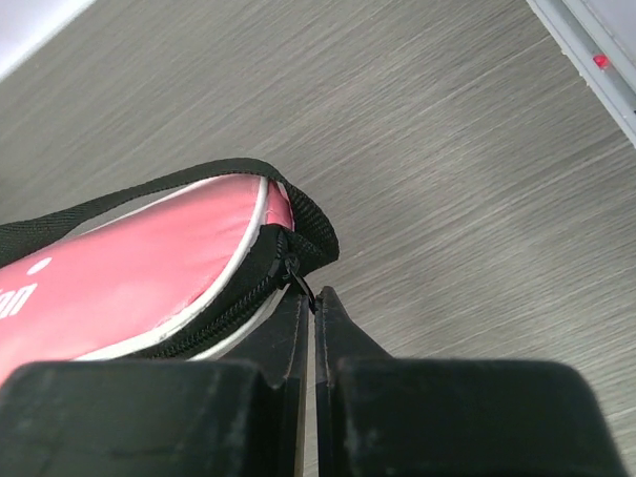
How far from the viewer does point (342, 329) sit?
9.8cm

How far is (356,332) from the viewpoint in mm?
97

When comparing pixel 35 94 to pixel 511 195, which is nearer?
pixel 511 195

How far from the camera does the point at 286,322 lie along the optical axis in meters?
0.103

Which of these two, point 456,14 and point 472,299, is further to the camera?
point 456,14

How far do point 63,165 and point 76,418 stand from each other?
0.481m

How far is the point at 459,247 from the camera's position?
27.6 centimetres

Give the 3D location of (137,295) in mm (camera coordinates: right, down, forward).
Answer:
(-65, 21, 147)

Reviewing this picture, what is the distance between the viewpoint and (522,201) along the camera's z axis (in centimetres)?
26.6

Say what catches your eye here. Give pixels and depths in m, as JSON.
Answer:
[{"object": "bag", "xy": [119, 276], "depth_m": 0.155}, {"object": "zipper", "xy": [287, 270], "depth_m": 0.136}]

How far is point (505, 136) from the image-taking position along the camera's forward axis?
0.909 feet

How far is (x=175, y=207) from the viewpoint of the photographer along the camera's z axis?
0.163 m

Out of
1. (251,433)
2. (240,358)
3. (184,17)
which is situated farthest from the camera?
(184,17)

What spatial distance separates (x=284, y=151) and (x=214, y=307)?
224 mm

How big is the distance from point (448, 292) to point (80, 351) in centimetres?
21.4

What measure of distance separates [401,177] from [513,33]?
12.7 cm

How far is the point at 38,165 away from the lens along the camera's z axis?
0.447 meters

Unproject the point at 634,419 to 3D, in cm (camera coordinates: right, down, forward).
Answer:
(17.7, 10.2, 22.7)
